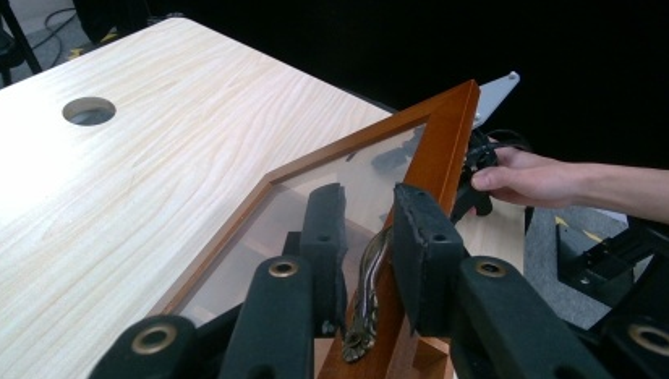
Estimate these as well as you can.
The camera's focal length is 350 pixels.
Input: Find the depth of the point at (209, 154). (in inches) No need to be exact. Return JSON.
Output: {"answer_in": 16}
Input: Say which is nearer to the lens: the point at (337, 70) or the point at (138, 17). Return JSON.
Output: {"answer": "point at (337, 70)"}
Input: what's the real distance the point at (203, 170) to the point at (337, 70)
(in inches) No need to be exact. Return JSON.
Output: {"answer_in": 21}
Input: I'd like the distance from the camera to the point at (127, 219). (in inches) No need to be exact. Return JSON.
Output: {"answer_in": 13}
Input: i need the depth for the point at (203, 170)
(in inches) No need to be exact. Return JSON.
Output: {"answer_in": 15}
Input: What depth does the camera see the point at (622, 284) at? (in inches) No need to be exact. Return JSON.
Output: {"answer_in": 56}
